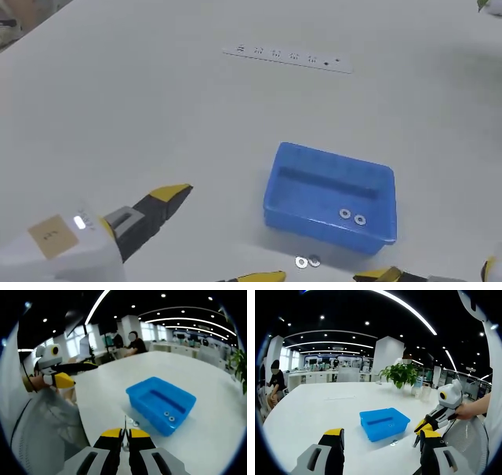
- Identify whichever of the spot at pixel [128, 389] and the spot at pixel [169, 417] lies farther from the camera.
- the spot at pixel [128, 389]
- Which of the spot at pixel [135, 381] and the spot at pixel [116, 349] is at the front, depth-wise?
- the spot at pixel [135, 381]
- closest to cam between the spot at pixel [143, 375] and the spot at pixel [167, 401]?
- the spot at pixel [167, 401]
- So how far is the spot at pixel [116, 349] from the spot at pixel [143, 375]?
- roughly 192.4 cm
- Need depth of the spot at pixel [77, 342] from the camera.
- roughly 286.0 cm
